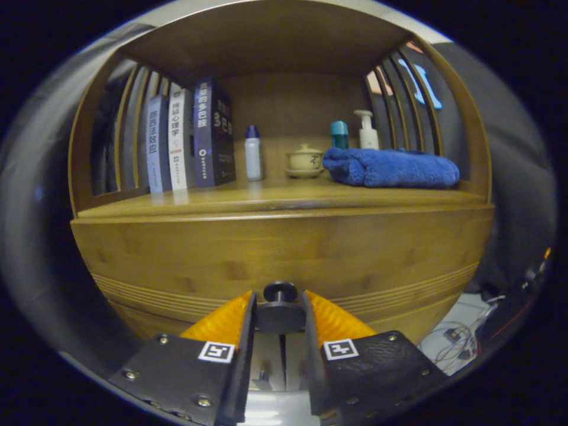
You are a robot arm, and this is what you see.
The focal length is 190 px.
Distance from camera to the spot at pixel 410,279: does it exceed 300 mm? No.
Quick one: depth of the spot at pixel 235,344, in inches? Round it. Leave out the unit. 3
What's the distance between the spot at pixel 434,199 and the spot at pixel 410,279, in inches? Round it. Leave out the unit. 4
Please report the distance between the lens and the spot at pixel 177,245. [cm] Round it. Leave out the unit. 14
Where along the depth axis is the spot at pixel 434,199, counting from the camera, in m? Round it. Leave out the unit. 0.15
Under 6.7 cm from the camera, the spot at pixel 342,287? No.
